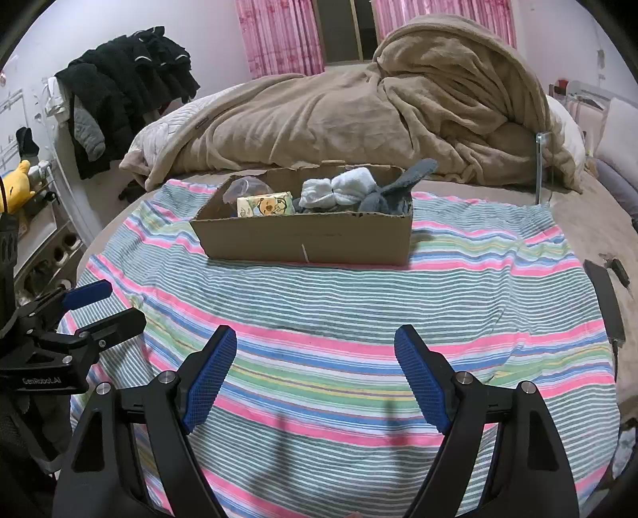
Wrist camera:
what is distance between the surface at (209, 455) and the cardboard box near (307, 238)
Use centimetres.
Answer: 23.7
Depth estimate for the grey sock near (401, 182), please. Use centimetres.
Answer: 21.9
